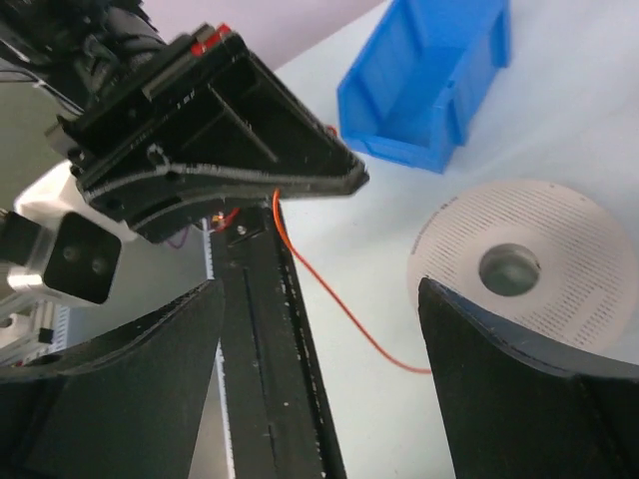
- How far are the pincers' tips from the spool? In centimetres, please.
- 30.0 centimetres
